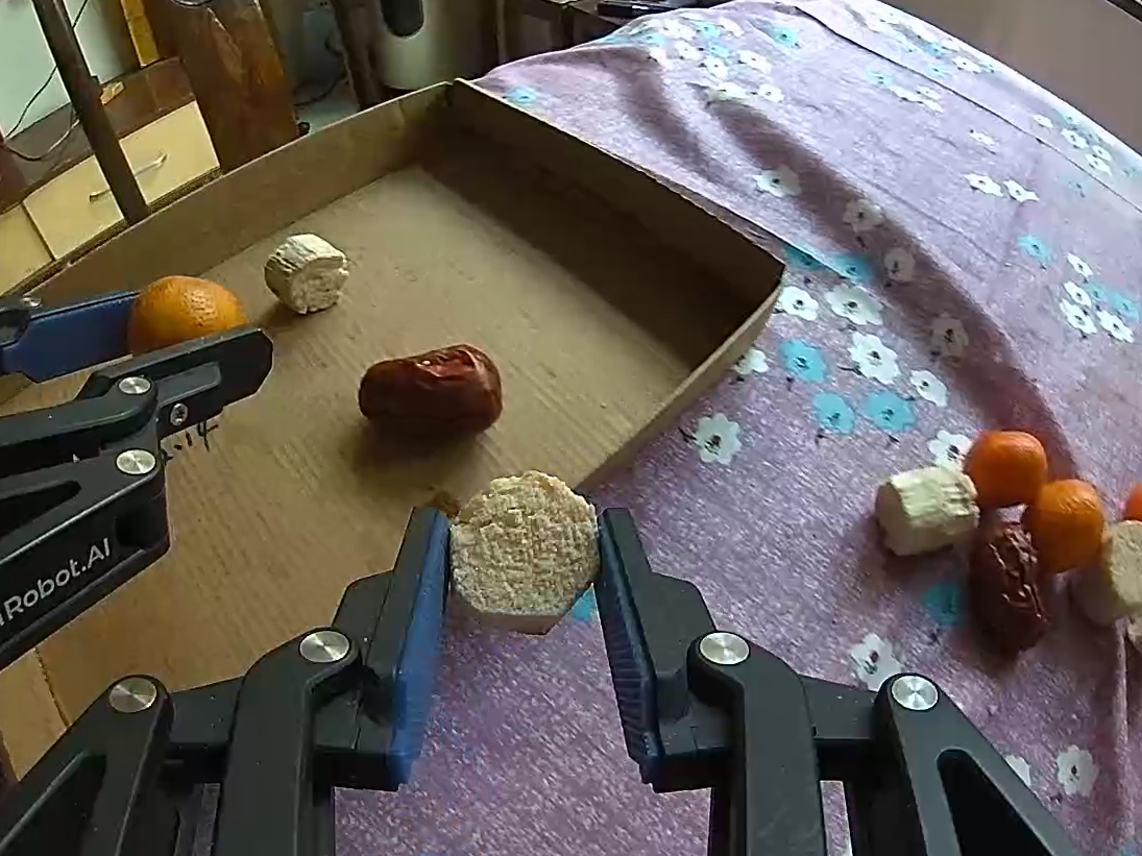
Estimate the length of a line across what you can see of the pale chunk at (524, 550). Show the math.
True size ≈ 3.0 cm
Opposite edges: (524, 472), (524, 632)
Size in the image = 632 - 472 = 160 px
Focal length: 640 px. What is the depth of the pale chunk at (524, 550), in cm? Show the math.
Depth = focal length × true size / size in the image = 640 × 3.0 / 160 = 12.0 cm
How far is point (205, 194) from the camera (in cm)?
26.3
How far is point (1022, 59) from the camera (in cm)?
81.6
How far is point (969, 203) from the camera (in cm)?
31.3
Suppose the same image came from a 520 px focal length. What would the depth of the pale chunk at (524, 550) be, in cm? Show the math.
Depth = focal length × true size / size in the image = 520 × 3.0 / 160 = 9.8 cm
